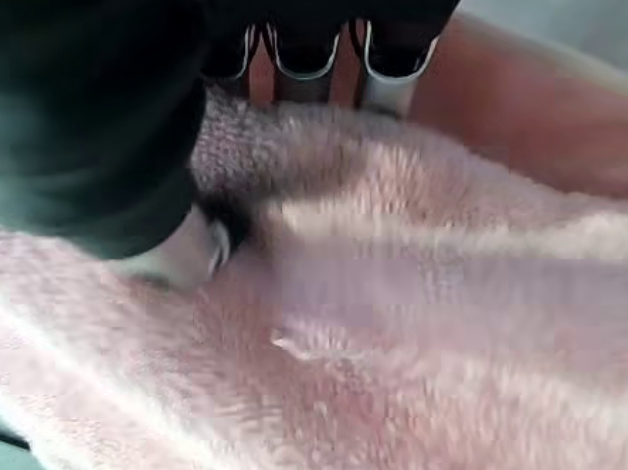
Question: Does the gap between the lens and the spot at (6, 368) exceed 2 in?
Answer: Yes.

Question: At what distance from the camera does the spot at (196, 214) appear?
Answer: 3.5 in.

Question: Is it the case that the spot at (61, 123) is closer to the camera than the spot at (128, 218)?
Answer: Yes.

Question: What's the range from the camera to the spot at (192, 186)?
Answer: 3.6 in.

